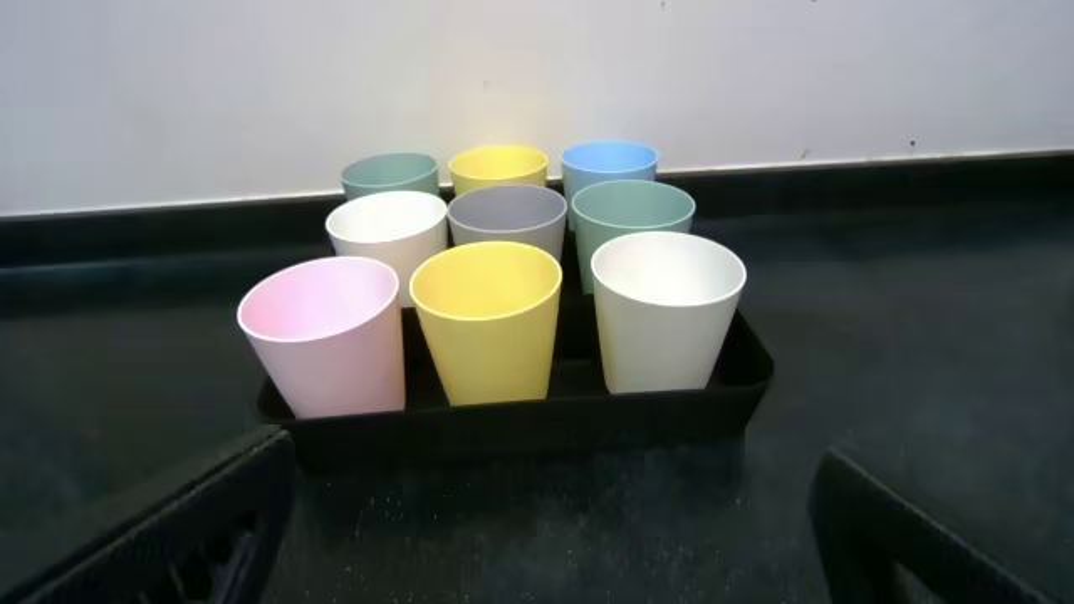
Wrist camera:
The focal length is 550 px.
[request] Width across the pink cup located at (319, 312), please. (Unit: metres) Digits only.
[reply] 0.065
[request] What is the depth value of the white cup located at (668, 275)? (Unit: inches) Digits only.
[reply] 11.6
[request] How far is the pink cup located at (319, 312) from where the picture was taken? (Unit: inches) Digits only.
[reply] 11.3
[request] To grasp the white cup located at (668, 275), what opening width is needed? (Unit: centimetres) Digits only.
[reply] 6.3
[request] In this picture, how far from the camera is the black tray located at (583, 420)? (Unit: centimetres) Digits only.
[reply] 26.6
